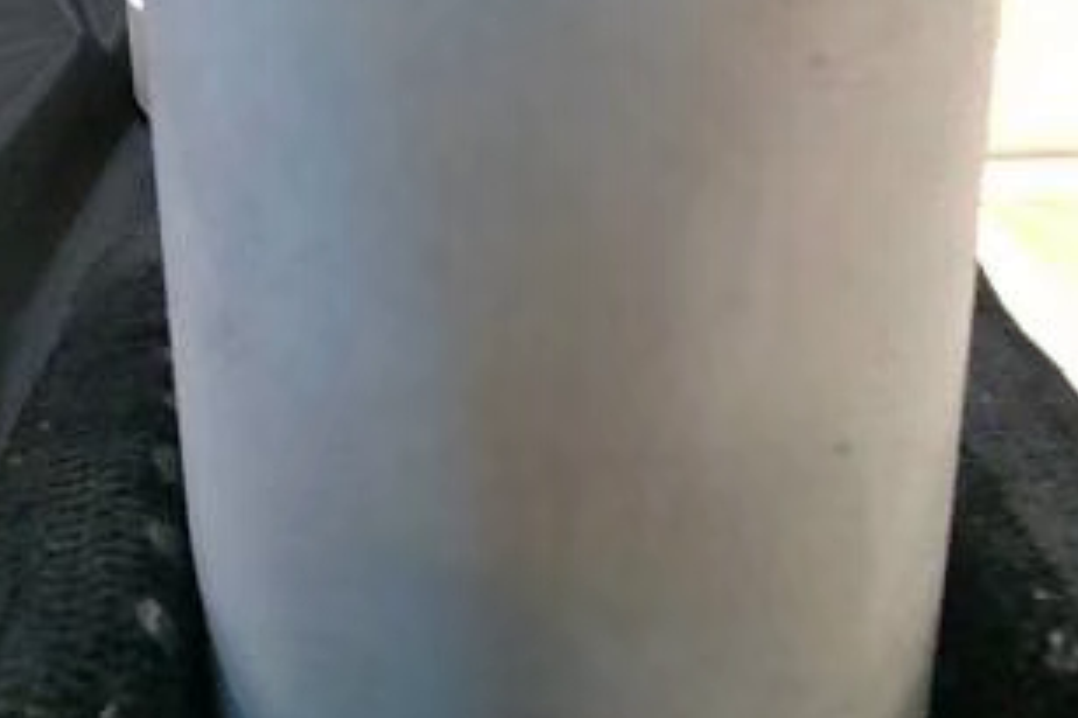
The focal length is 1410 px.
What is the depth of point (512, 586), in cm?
5.3
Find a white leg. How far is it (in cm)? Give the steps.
Position in the image: (568, 194)
Endpoints: (169, 262), (971, 262)
Size in the image = 971 - 169 = 802 px
Physical size ≈ 3.2 cm
Distance = focal length × physical size / size in the image = 1410 × 3.2 / 802 = 5.6 cm
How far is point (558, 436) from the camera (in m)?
0.052
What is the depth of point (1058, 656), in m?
0.056
